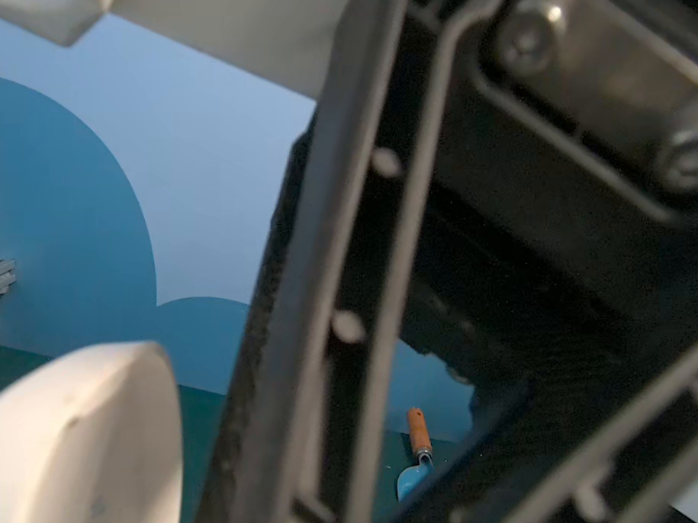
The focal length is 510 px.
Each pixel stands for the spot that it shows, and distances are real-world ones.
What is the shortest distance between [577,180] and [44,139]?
2.258 ft

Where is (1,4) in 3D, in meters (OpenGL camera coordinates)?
(-0.053, 0.036, -0.077)

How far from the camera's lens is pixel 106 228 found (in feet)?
2.10

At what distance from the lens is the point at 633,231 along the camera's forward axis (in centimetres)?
6.9

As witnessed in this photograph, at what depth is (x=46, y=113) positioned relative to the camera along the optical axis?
0.60m

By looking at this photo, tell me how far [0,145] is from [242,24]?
67.0cm

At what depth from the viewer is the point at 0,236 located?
0.64 meters

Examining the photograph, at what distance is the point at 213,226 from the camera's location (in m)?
0.64

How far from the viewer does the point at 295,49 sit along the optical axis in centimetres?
10.1

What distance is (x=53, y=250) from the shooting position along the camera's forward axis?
64.7cm

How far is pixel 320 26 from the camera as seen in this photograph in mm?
98

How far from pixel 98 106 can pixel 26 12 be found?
1.956ft

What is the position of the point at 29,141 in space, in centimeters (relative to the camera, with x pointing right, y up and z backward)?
(-39.9, 13.7, -61.0)

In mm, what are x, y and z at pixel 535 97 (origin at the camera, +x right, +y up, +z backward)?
(21, 17, -67)

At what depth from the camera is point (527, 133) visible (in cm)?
6.7
